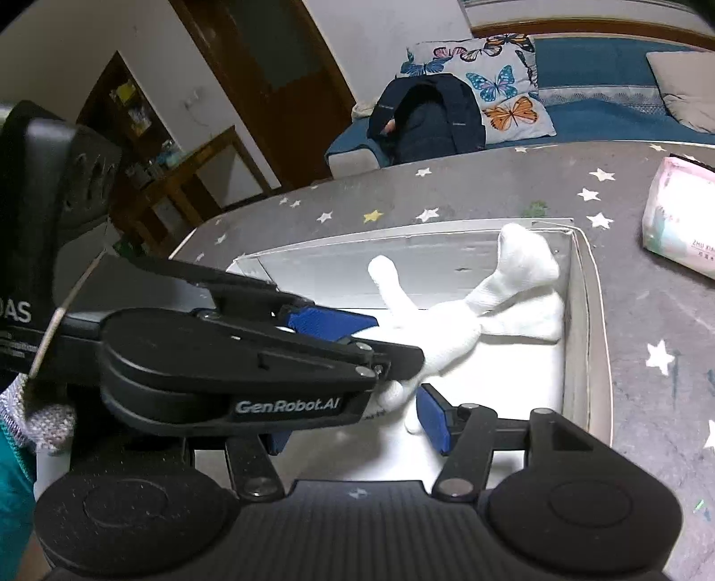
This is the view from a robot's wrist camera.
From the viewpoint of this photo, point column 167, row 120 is two hundred five centimetres away.
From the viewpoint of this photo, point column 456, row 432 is nine centimetres away.
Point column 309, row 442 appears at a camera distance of nineteen centimetres.
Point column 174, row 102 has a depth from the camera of one hundred ninety centimetres.
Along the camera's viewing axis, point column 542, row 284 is fifteen centimetres out.
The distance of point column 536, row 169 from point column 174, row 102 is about two hundred seventy centimetres.
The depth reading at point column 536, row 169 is twenty-nine centimetres.
